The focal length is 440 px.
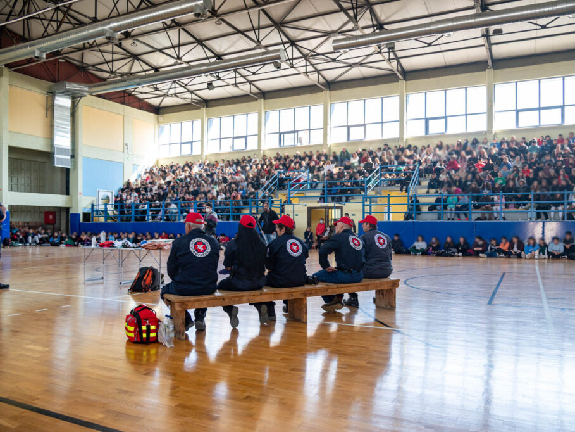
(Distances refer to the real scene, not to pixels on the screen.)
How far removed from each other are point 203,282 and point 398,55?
2202 cm

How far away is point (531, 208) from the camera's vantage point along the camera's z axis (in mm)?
16240

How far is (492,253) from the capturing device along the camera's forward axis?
16481mm

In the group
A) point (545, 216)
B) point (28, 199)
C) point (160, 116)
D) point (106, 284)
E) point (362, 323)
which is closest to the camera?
point (362, 323)

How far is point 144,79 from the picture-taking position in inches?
942

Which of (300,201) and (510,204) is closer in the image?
(510,204)

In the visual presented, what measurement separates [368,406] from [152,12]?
16.7m

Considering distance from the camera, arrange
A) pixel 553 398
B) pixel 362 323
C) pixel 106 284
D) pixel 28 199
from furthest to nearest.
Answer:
1. pixel 28 199
2. pixel 106 284
3. pixel 362 323
4. pixel 553 398

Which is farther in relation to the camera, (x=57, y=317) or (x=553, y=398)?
(x=57, y=317)

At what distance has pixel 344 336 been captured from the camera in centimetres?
501

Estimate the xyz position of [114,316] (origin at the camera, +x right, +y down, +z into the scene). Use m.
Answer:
(-2.41, 1.40, 6.17)

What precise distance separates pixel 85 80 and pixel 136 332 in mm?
28052

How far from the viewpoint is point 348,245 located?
622cm

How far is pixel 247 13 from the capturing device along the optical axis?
2047 centimetres

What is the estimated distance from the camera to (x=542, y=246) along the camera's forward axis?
15714 millimetres

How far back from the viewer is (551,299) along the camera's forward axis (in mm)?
7037

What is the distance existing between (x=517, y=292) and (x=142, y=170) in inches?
1189

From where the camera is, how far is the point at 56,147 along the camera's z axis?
27.3 meters

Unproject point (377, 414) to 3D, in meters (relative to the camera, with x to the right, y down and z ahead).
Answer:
(0.62, 1.35, 2.96)

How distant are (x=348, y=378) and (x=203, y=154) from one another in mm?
30292

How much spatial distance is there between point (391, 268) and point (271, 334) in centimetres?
251

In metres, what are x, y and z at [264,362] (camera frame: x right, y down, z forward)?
(-0.21, 1.38, 4.14)

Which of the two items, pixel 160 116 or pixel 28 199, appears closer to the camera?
pixel 28 199
